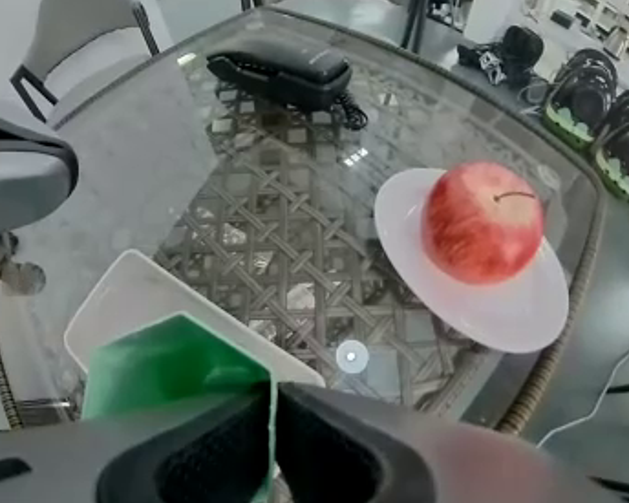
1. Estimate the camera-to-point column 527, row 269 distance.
199 mm
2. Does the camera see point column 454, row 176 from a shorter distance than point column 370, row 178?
yes
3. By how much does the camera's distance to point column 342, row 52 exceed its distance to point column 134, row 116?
46 mm
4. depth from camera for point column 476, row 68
1385 mm
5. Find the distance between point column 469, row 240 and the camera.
151 mm
